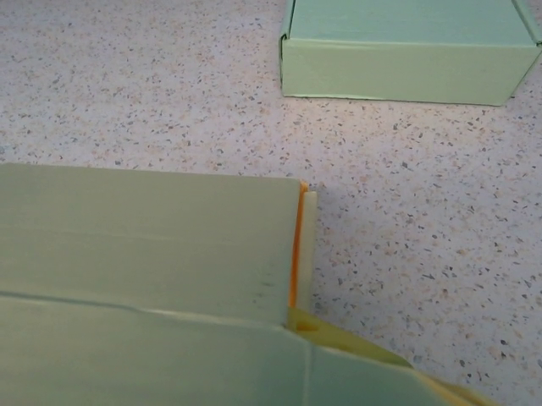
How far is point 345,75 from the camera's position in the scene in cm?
21.1

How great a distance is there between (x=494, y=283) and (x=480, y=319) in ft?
0.066

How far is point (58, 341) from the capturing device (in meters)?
0.088

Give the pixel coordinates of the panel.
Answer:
(153, 238)

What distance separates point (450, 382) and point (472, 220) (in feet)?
0.269

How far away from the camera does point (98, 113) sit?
0.229 m

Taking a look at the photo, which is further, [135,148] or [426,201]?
[135,148]

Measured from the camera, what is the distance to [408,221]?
172 millimetres

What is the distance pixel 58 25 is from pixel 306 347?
0.359m

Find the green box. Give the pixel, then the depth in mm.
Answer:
(406, 51), 193 mm

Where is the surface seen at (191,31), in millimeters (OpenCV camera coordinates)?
(-69, -150, 282)

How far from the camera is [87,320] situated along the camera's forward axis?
0.289ft

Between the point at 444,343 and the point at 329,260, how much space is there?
59 millimetres

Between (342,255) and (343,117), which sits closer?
(342,255)

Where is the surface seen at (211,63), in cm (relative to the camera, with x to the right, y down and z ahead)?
(-4.7, -11.1, 25.6)

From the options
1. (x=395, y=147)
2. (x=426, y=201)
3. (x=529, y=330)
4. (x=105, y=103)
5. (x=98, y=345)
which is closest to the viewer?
(x=98, y=345)

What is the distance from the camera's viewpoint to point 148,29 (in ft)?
0.943

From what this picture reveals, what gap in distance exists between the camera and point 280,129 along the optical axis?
21.3 centimetres

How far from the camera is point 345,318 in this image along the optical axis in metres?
0.147
